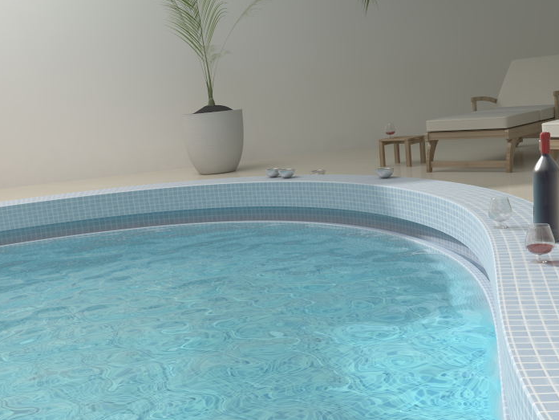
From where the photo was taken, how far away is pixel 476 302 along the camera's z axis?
3.29 metres

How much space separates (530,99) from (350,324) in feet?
14.1

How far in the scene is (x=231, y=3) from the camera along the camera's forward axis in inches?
327

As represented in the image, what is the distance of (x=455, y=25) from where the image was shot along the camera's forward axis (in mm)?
8830

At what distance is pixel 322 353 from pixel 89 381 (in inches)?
36.2

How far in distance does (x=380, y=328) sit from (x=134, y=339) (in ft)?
3.61

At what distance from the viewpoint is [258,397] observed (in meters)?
2.47

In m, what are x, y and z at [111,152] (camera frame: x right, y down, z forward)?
(-1.98, -0.68, 8.30)

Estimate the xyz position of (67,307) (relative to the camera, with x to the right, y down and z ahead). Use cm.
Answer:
(-115, 53, 381)

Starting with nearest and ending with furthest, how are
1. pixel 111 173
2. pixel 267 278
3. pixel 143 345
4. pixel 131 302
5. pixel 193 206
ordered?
pixel 143 345
pixel 131 302
pixel 267 278
pixel 193 206
pixel 111 173

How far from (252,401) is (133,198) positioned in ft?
12.7

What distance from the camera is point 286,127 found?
8.63m

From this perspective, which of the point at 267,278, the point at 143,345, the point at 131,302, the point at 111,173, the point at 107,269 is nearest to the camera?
the point at 143,345

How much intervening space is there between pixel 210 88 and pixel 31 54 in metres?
2.21

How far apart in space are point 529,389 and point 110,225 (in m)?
5.01

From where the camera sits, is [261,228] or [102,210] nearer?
[261,228]

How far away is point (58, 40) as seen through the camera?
802cm

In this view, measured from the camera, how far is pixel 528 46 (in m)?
9.04

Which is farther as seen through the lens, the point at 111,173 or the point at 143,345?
the point at 111,173

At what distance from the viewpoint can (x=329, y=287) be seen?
3746mm

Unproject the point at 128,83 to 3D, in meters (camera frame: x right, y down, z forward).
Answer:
(-1.75, -1.47, 8.23)

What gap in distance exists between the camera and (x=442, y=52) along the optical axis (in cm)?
885
